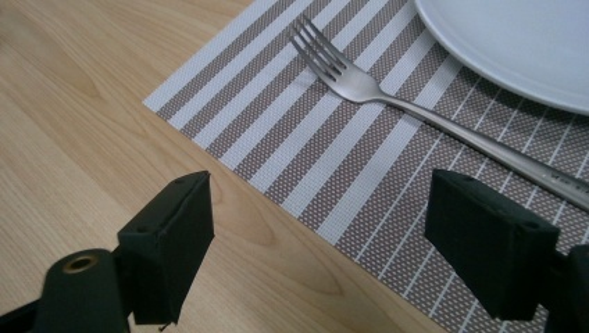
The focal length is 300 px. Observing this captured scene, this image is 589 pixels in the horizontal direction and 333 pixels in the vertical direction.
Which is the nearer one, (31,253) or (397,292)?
(397,292)

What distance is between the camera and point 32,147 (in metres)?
0.187

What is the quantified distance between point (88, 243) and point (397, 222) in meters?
0.161

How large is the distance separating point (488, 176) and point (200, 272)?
0.153m

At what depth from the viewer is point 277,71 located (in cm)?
19.4

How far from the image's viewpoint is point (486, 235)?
7.2 cm

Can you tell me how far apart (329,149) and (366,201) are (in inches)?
1.39

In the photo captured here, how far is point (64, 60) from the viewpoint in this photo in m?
0.217

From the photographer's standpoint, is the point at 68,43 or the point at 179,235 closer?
the point at 179,235

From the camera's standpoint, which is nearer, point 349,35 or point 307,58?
point 307,58

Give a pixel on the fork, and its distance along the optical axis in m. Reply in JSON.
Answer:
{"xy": [361, 83], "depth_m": 0.181}

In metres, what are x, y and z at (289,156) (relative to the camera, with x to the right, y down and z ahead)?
(-0.002, -0.006, 0.168)

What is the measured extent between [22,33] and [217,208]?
223 mm

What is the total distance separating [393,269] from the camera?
14.0cm

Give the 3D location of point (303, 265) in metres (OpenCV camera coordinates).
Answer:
(0.005, 0.047, 0.144)

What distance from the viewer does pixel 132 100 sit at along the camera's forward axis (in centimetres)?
19.6

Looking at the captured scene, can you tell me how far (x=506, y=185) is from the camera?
151mm

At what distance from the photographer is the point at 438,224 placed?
9.1 centimetres
